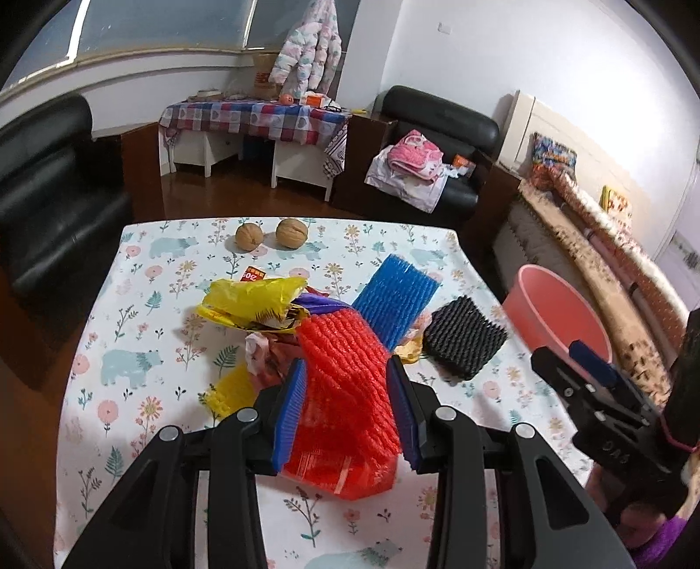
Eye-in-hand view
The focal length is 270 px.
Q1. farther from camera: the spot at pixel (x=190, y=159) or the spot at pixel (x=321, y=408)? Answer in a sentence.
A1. In terms of distance to the camera, between the spot at pixel (x=190, y=159) and the spot at pixel (x=321, y=408) the larger belongs to the spot at pixel (x=190, y=159).

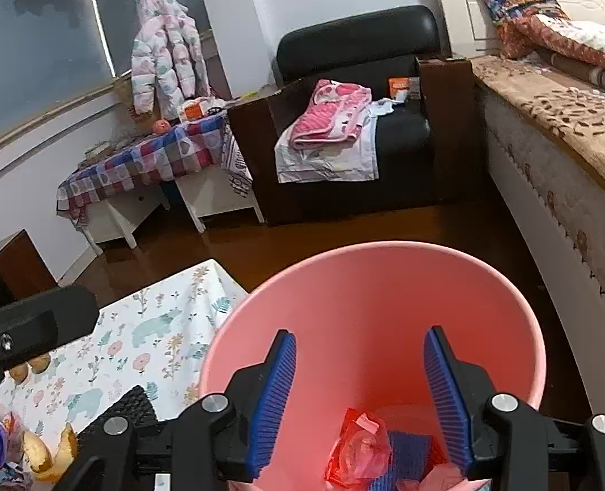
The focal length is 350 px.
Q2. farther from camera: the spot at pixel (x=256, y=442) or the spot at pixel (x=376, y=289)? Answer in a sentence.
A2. In terms of distance to the camera, between the spot at pixel (x=256, y=442) and the spot at pixel (x=376, y=289) the larger belongs to the spot at pixel (x=376, y=289).

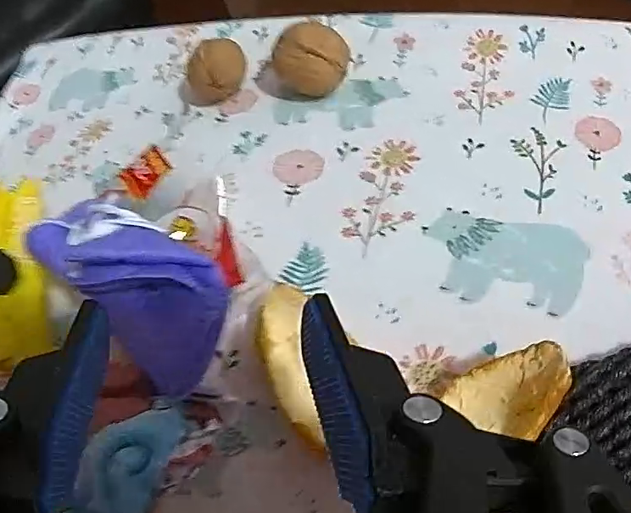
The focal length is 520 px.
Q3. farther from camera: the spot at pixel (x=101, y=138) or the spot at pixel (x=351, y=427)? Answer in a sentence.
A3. In terms of distance to the camera, between the spot at pixel (x=101, y=138) and the spot at pixel (x=351, y=427) the larger belongs to the spot at pixel (x=101, y=138).

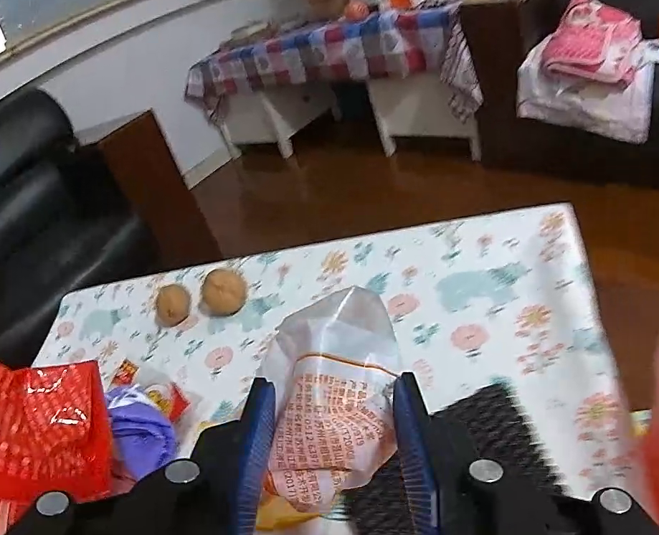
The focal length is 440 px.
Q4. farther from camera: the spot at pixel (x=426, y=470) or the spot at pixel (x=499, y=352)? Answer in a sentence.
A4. In terms of distance to the camera, between the spot at pixel (x=426, y=470) and the spot at pixel (x=499, y=352) the larger belongs to the spot at pixel (x=499, y=352).

